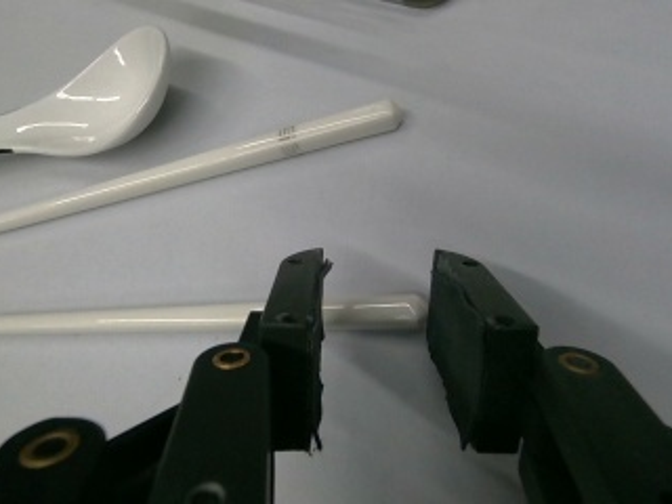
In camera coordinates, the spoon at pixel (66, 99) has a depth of 0.159m.
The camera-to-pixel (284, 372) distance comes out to 0.070m.
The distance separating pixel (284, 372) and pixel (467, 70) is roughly 0.110m.
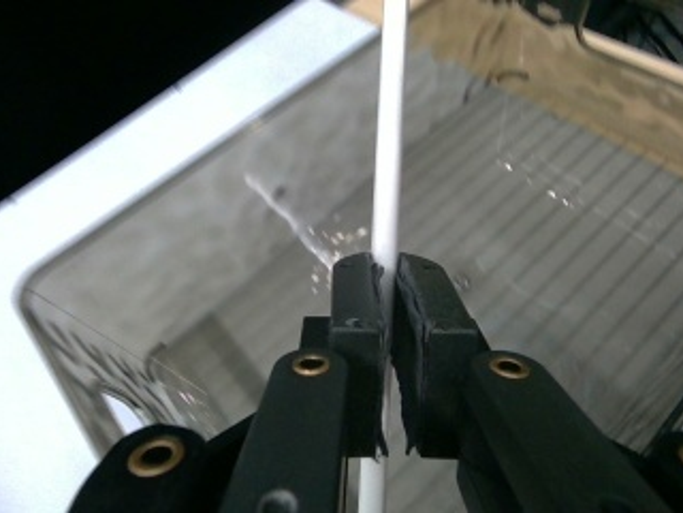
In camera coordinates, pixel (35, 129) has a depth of 0.342m.
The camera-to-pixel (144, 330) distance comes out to 0.199m.
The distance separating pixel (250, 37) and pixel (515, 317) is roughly 0.261m.
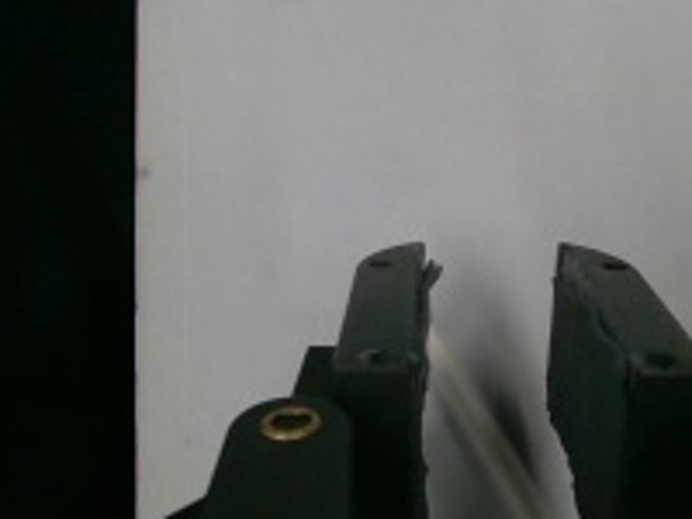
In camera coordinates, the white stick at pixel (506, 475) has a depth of 0.111m.
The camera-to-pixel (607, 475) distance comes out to 0.071m.
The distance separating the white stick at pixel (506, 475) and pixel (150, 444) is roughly 0.054m.
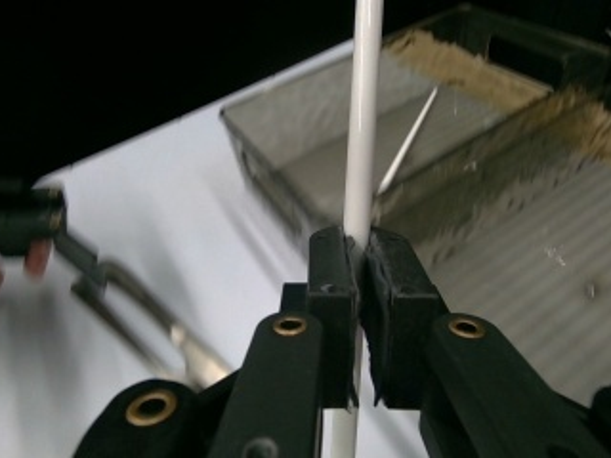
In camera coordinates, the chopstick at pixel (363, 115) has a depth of 0.091m.
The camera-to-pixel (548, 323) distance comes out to 0.246m.
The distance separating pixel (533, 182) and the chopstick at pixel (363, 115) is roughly 0.257m.
